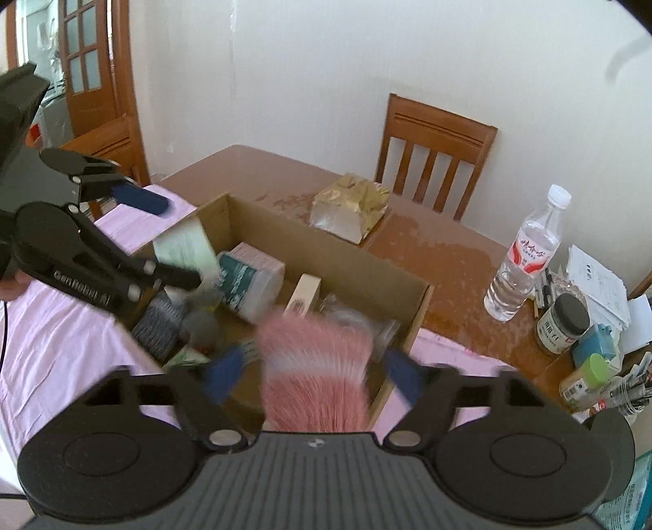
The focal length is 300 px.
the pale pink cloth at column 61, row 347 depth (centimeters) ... 29.9
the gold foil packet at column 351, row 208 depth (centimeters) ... 45.8
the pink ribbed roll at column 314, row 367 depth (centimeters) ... 11.7
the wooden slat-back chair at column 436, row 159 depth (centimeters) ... 93.7
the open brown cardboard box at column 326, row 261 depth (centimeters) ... 35.2
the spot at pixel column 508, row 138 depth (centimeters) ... 77.8
